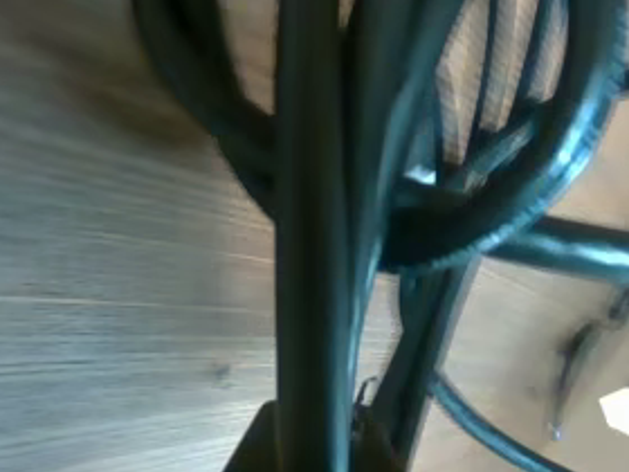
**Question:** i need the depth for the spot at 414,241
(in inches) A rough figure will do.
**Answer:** 4 inches

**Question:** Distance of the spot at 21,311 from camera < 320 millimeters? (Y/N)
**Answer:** Y

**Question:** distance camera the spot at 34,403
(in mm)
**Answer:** 148 millimeters

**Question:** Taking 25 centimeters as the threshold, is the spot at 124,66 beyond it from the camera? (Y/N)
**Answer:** N

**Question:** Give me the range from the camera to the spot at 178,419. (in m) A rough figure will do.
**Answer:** 0.20 meters

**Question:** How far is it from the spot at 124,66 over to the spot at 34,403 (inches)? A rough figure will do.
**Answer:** 3 inches

